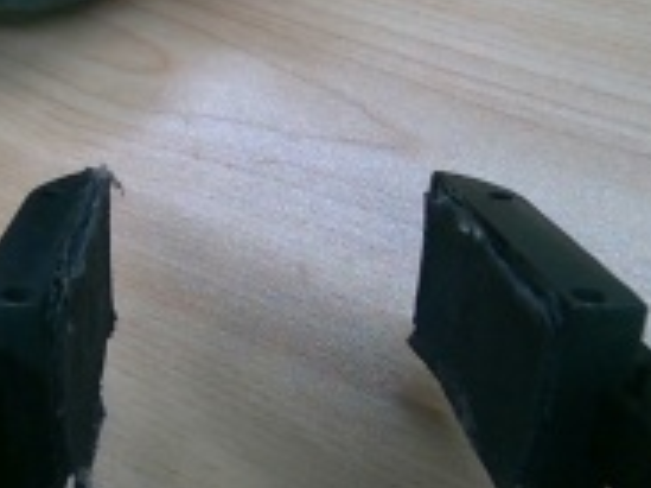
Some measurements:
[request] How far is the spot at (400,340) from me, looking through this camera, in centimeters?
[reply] Close to 12 centimeters.
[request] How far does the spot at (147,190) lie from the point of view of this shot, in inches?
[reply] 5 inches.
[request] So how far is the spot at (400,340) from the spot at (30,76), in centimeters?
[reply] Looks like 9 centimeters.
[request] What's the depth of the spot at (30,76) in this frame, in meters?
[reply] Its depth is about 0.15 meters.
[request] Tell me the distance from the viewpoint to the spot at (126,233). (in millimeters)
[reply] Roughly 131 millimeters from the viewpoint.
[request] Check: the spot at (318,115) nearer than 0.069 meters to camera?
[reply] nope
